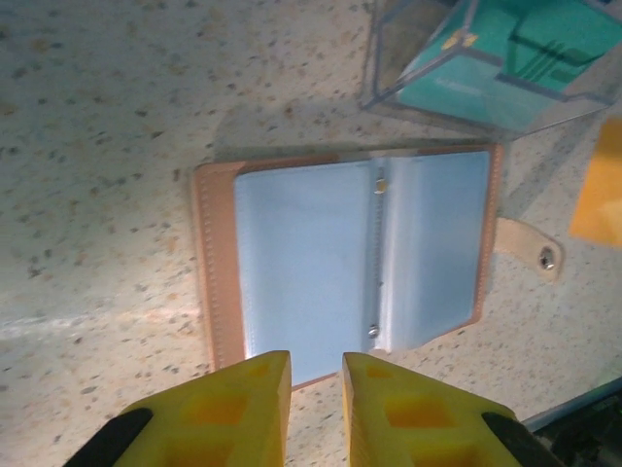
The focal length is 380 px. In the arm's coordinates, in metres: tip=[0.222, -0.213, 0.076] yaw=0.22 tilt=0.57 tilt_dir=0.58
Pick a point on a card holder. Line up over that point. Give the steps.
Card holder: pixel (321, 263)
Spot straight below the gripper: (237, 287)
Gap right in the image ≈ 0.034 m
Gap up in the image ≈ 0.005 m
Image right, in the arm's axes = (cos(yaw), sin(yaw)) = (cos(0.22), sin(0.22)) = (0.976, 0.218)
Image up, in the arm's axes = (-sin(yaw), cos(yaw)) = (-0.218, 0.976)
Move = gap right * image right + gap up * image up = 0.034 * (0.976, 0.218) + 0.005 * (-0.218, 0.976) = (0.032, 0.012) m
Target = tip + move = (0.222, -0.213) + (0.032, 0.012) = (0.254, -0.201) m
Length of the move = sqrt(0.032^2 + 0.012^2) = 0.034 m
Lined up to begin with (within 0.02 m)? 0.034 >= 0.02, so no
